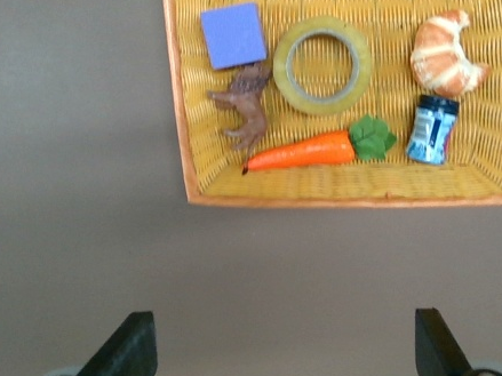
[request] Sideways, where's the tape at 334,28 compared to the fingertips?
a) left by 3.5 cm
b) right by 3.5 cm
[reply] b
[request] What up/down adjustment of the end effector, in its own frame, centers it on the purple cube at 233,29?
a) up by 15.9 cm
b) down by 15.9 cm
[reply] a
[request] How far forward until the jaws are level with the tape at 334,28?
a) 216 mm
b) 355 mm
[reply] b
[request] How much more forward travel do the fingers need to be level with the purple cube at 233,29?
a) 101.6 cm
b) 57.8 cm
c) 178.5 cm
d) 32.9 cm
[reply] d
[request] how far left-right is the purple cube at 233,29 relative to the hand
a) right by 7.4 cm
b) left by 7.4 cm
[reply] b
